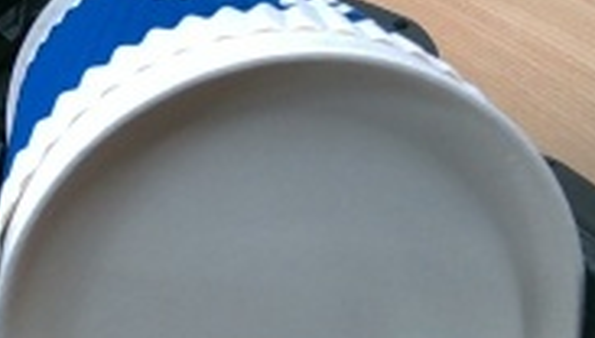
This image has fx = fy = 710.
- dist the surface at x=395, y=281 to the surface at x=284, y=47 (cm): 2.6
- the surface at x=50, y=216 / the surface at x=79, y=37 distance (cm): 2.5
- the surface at x=297, y=30 range from camera (cm): 6.6
